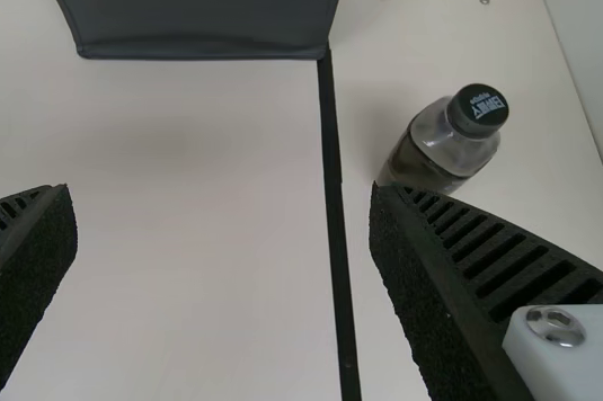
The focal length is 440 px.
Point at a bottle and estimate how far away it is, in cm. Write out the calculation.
Location: (440, 148)
Endpoints: (410, 120), (483, 165)
Size in pixels = sqrt((483 - 410)^2 + (165 - 120)^2) = 86 px
True size ≈ 6.7 cm
Distance from the camera = focal length * true size / size in pixels = 440 * 6.7 / 86 = 34.3 cm
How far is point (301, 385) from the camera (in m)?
0.386
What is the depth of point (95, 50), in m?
0.515
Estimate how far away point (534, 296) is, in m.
0.073
